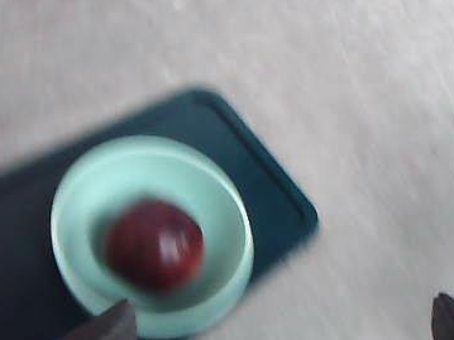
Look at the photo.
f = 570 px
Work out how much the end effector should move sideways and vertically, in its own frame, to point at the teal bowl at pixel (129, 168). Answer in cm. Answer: left: 10.7 and down: 6.1
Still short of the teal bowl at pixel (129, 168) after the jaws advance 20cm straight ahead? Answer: Yep.
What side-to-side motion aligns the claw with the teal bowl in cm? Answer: left: 10.7
